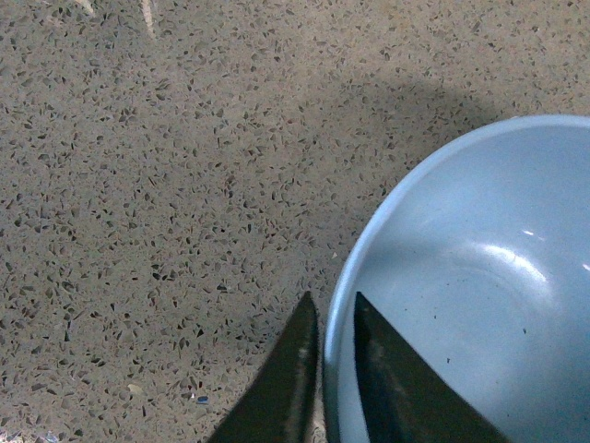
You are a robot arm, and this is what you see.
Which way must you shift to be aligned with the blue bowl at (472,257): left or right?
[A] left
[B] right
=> B
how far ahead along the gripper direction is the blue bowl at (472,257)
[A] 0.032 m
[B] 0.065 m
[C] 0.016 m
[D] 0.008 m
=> A
